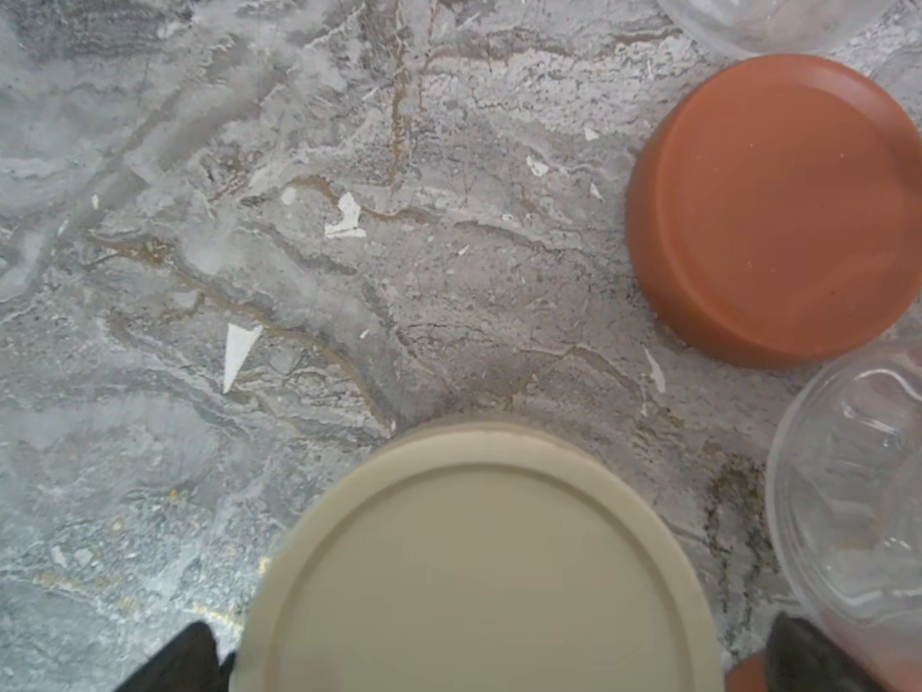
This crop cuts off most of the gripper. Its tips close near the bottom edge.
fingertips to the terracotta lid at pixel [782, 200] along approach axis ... 3.8 in
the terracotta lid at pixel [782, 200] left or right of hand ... right
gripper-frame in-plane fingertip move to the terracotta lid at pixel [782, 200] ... right: 3.1 in; up: 1.8 in
